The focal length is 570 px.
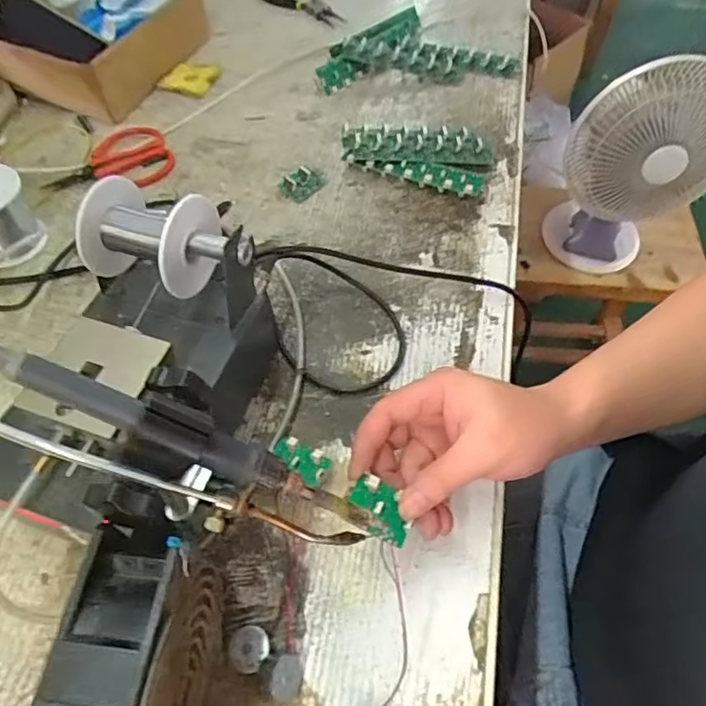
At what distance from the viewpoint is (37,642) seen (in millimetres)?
338

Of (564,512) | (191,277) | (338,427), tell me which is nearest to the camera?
(191,277)

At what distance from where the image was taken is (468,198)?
0.527 meters

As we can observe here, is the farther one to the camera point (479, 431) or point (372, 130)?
point (372, 130)

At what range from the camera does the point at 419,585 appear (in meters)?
0.350

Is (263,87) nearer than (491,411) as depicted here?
No

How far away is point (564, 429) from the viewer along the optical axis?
346 millimetres

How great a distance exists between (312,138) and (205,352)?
313 mm

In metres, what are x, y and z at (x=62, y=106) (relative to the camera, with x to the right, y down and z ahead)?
(-0.312, -0.266, 0.617)

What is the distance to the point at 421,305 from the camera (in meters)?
0.469

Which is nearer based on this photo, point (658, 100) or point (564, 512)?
point (564, 512)

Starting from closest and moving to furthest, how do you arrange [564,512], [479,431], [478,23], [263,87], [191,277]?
[479,431]
[191,277]
[564,512]
[263,87]
[478,23]

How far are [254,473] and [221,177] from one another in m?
0.394

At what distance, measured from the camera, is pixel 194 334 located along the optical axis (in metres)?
0.374

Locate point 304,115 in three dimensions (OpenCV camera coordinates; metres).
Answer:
(-0.051, -0.252, 0.607)

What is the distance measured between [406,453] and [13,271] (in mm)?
387

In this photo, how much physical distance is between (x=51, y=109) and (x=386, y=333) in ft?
1.495

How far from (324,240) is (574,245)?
0.525m

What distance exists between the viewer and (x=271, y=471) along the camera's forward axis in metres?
0.265

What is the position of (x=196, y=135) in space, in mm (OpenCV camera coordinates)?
(-159, -221, 582)

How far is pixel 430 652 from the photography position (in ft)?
1.084

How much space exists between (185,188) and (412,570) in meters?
0.404

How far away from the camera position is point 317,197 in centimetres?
53.7
